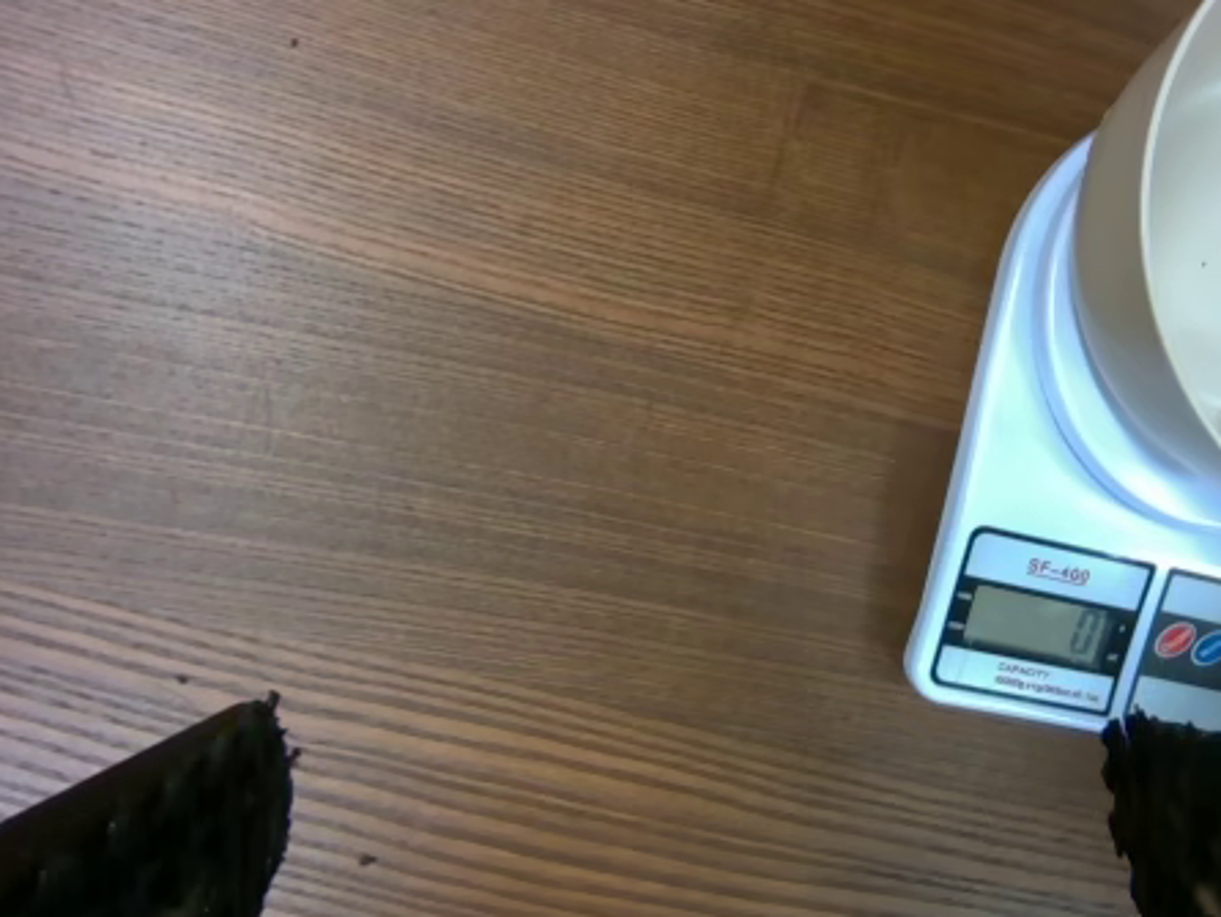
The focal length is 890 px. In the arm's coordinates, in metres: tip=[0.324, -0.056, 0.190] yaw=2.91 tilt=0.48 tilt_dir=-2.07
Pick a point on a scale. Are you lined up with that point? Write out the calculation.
Scale: at (1137, 592)
Going straight down, the gripper lands at: (638, 546)
Error right in the image ≈ 0.166 m
Error up in the image ≈ -0.013 m
Image right, in the arm's axes = (cos(yaw), sin(yaw)) = (cos(2.91), sin(2.91)) = (-0.973, 0.230)
Image up, in the arm's axes = (-sin(yaw), cos(yaw)) = (-0.230, -0.973)
Move = error right × image right + error up × image up = 0.166 × (-0.973, 0.230) + (-0.013) × (-0.230, -0.973) = (-0.159, 0.051) m
Target = tip + move = (0.324, -0.056) + (-0.159, 0.051) = (0.165, -0.005) m
Distance to move = √((-0.159)² + 0.051²) = 0.167 m
Lined up (within 0.02 m)? 0.167 ≥ 0.02, so no
